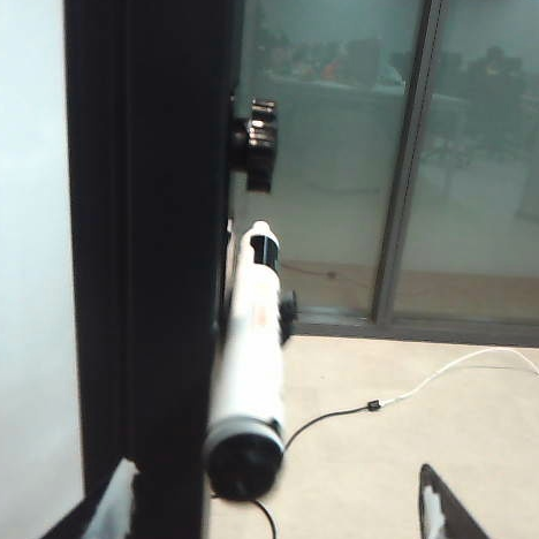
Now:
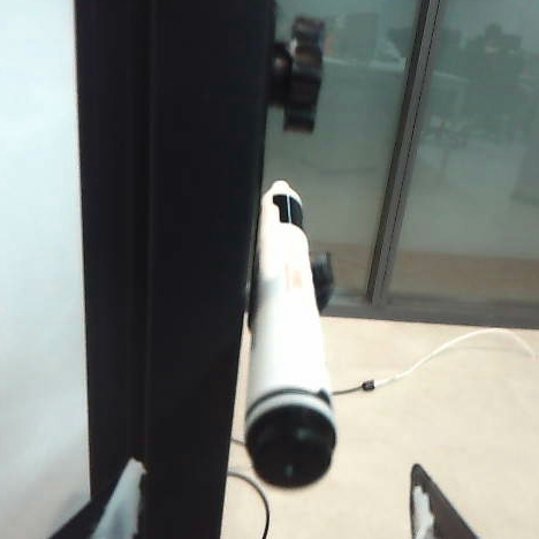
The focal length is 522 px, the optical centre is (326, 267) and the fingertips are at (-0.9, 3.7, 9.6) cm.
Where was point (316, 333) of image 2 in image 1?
[275, 366]
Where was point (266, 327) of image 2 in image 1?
[229, 362]
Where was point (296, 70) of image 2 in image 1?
[252, 144]
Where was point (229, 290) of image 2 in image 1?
[199, 329]
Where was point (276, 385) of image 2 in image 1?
[233, 413]
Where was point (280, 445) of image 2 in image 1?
[235, 466]
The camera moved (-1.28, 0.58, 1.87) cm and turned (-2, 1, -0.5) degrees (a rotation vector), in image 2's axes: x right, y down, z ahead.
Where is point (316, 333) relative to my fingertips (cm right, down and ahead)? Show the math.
Same point in image 1: (275, 366)
Lens distortion: small
With the camera's turn undone = (275, 366) rotated by (2, -1, 0.5) degrees = (265, 347)
Disparity in x = 265 − 316 = -51 px
Pixels from centre = 265 − 326 = -61 px
Depth = (focal length × move right − pixels from centre × move ahead) ÷ disparity = (522 × (-1.28) − (-61) × 1.87) ÷ (-51) = (-668.16 − (-114.07)) ÷ (-51) = -554.09 ÷ (-51) = 10.9 cm
Right of the camera = (x − centre x) × depth ÷ focal length = (316 − 326) × 10.9 ÷ 522 = -0.2 cm
Down from the camera = (y − centre y) × depth ÷ focal length = (333 − 267) × 10.9 ÷ 522 = 1.4 cm
From the fingertips = (right, down, depth) − fingertips = (-0.2, 1.4, 10.9) − (-0.9, 3.7, 9.6) = (0.7, -2.3, 1.3) cm
Would closing now pinch that exact spot? no
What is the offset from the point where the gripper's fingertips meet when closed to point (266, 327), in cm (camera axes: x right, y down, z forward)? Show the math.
Same point in image 1: (229, 362)
Lens distortion: small
With the camera's turn undone = (229, 362) rotated by (2, -1, 0.5) degrees = (219, 343)
Disparity in x = 219 − 266 = -47 px
Pixels from centre = 219 − 326 = -107 px
Depth = (focal length × move right − pixels from centre × move ahead) ÷ disparity = (522 × (-1.28) − (-107) × 1.87) ÷ (-47) = (-668.16 − (-200.09)) ÷ (-47) = -468.07 ÷ (-47) = 10.0 cm
Right of the camera = (x − centre x) × depth ÷ focal length = (266 − 326) × 10.0 ÷ 522 = -1.1 cm
Down from the camera = (y − centre y) × depth ÷ focal length = (327 − 267) × 10.0 ÷ 522 = 1.1 cm
From the fingertips = (right, down, depth) − fingertips = (-1.1, 1.1, 10.0) − (-0.9, 3.7, 9.6) = (-0.2, -2.6, 0.4) cm
Would closing now pinch that exact spot? no
